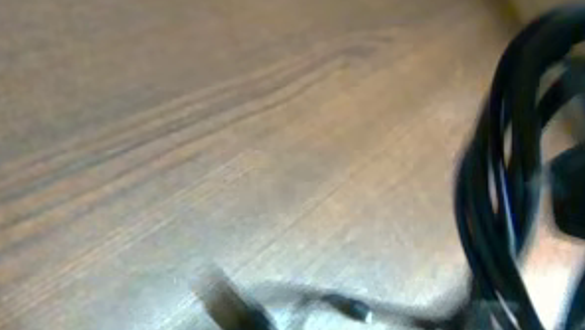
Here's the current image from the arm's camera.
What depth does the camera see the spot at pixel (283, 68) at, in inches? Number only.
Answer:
18.2
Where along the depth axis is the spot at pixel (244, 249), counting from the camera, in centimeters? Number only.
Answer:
37.6
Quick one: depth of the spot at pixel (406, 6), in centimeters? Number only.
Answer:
64.6
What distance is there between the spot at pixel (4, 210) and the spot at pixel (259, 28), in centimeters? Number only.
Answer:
24.2
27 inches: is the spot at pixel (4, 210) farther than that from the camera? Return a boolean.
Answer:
false
